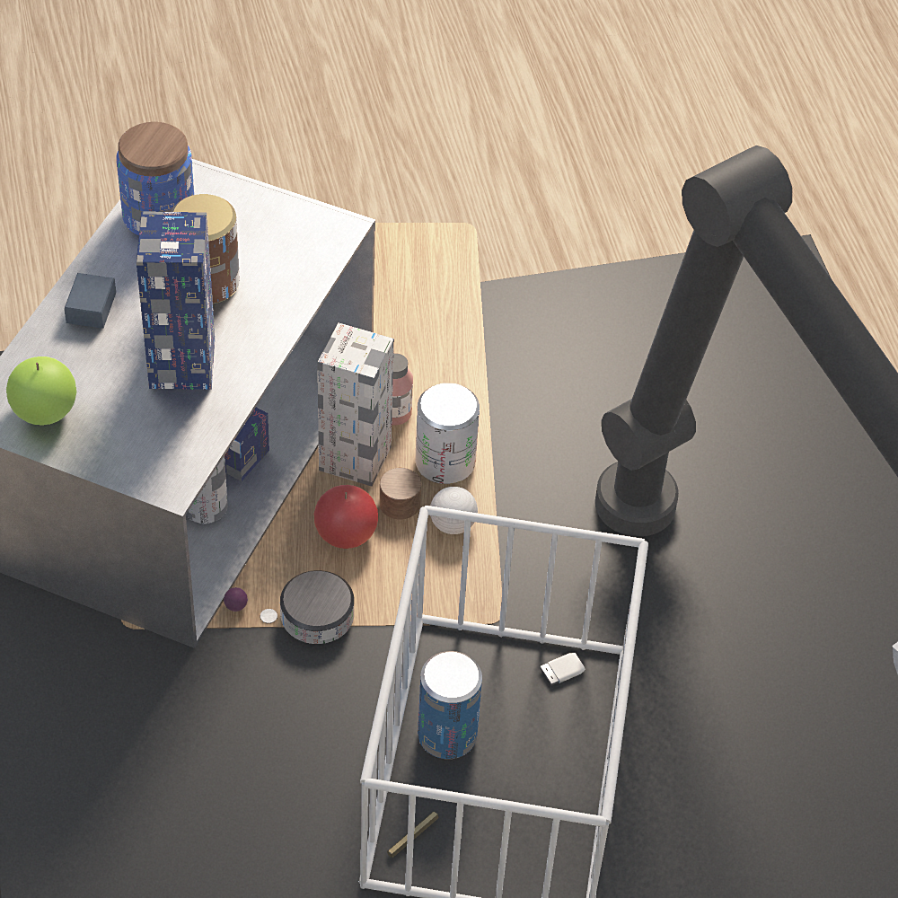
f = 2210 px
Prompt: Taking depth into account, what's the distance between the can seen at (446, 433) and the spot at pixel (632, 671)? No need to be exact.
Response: 0.4m

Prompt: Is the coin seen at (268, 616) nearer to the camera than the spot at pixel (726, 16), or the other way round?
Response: The coin seen at (268, 616)

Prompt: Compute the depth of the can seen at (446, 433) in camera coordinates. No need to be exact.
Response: 2.6m

